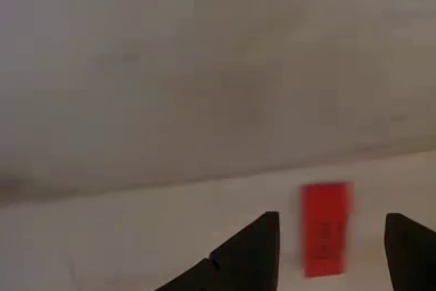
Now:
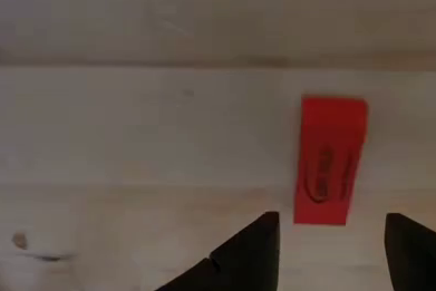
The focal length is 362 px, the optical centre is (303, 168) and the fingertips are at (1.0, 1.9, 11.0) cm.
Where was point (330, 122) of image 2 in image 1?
[323, 201]
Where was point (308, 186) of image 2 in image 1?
[312, 248]
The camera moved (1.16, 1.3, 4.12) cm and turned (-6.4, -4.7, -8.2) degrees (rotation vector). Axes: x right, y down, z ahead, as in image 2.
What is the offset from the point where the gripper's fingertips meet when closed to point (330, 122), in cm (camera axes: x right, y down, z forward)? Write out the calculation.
Same point in image 1: (323, 201)
Lens distortion: small
Without the rotation = (323, 201) rotated by (6.4, 4.7, 8.2) degrees = (351, 165)
Shift in y = 165 − 122 = 43 px
Pixels from centre = 165 − 168 = -3 px
Depth = (focal length × move down − pixels from centre × move ahead) ÷ shift = (362 × 1.3 − (-3) × 4.12) ÷ 43 = (470.6 − (-12.36)) ÷ 43 = 482.96 ÷ 43 = 11.2 cm
Right of the camera = (x − centre x) × depth ÷ focal length = (330 − 303) × 11.2 ÷ 362 = 0.8 cm
Down from the camera = (y − centre y) × depth ÷ focal length = (122 − 168) × 11.2 ÷ 362 = -1.4 cm
From the fingertips = (right, down, depth) − fingertips = (0.8, -1.4, 11.2) − (1.0, 1.9, 11.0) = (-0.2, -3.3, 0.2) cm
Between the fingers? no
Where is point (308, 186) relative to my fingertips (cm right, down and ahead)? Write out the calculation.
Same point in image 1: (312, 248)
Lens distortion: small
Without the rotation = (312, 248) rotated by (6.4, 4.7, 8.2) degrees = (333, 209)
Shift in x = 333 − 308 = 25 px
Pixels from centre = 333 − 303 = 30 px
Depth = (focal length × move right − pixels from centre × move ahead) ÷ shift = (362 × 1.16 − 30 × 4.12) ÷ 25 = (419.92 − 123.6) ÷ 25 = 296.32 ÷ 25 = 11.9 cm
Right of the camera = (x − centre x) × depth ÷ focal length = (308 − 303) × 11.9 ÷ 362 = 0.2 cm
Down from the camera = (y − centre y) × depth ÷ focal length = (186 − 168) × 11.9 ÷ 362 = 0.6 cm
From the fingertips = (right, down, depth) − fingertips = (0.2, 0.6, 11.9) − (1.0, 1.9, 11.0) = (-0.8, -1.3, 0.9) cm
Between the fingers? maybe
